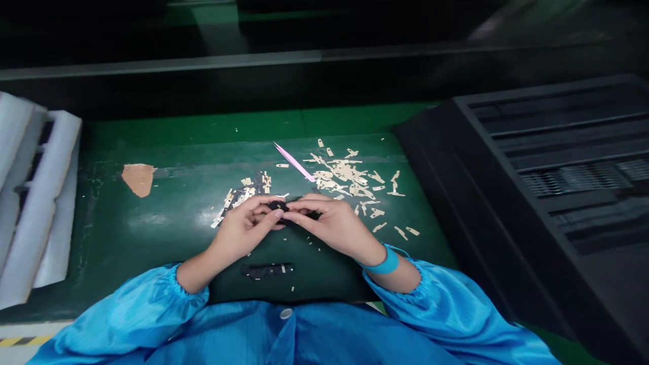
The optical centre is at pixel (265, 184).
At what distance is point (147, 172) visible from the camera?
33.3 centimetres

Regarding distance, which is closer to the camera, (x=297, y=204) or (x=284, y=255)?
(x=297, y=204)

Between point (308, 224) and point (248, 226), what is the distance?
3.37 inches

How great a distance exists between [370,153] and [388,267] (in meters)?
0.270

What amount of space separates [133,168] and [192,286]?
312 mm

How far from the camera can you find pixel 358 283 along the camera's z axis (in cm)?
26.7

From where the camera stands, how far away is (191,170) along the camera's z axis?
33.1 centimetres

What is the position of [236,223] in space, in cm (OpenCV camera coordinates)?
(-3.9, 7.1, 22.2)

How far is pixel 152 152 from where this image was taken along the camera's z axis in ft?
1.141

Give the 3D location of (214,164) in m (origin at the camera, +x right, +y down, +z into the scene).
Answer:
(-0.103, -0.054, 0.333)

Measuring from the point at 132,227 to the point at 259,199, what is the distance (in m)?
0.250

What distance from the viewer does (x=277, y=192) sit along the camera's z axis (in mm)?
314

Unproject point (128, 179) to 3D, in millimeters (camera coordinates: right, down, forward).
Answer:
(-278, -15, 331)

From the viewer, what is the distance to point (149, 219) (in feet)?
0.992

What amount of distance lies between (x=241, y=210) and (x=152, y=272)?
175mm

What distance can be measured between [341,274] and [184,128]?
19.95 inches

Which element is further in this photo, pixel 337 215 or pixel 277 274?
pixel 277 274

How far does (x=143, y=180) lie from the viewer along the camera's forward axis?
1.078 feet

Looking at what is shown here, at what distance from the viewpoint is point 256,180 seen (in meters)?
0.320

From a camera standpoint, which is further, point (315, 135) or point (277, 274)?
point (315, 135)

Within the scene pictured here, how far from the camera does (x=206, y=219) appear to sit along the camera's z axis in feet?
0.987
